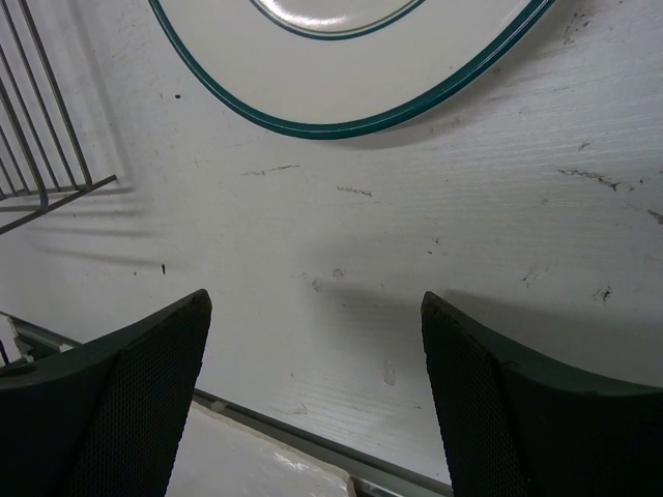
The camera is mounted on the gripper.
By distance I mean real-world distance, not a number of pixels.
Q: Compute the norm of the vector from the spot at pixel (362, 167) to the spot at pixel (41, 412). Reply in plain English.
A: roughly 12.2 centimetres
Q: Compute the norm of the vector from the spot at pixel (89, 59) to the spot at pixel (143, 106). Reply in plain English.
A: roughly 5.3 centimetres
Q: Compute the norm of the vector from the spot at pixel (454, 86) to the spot at pixel (653, 264). Reply in plain English.
A: roughly 7.4 centimetres
Q: I want to know how far the spot at pixel (653, 264) is from the camera. Reply in plain English.
A: The camera is 11.1 centimetres from the spot at pixel (653, 264).
Q: Please identify which of the spot at pixel (455, 215) and the spot at pixel (89, 59) is nearest the camera. Reply in plain English.
A: The spot at pixel (455, 215) is nearer.
Q: How do the spot at pixel (362, 167) and the spot at pixel (454, 86) compare, which is closer to the camera? Reply in plain English.
A: The spot at pixel (454, 86) is in front.
Q: How far into the scene is the spot at pixel (143, 106), counting from the camera? Reply in plain English.
A: 22.1 centimetres from the camera.
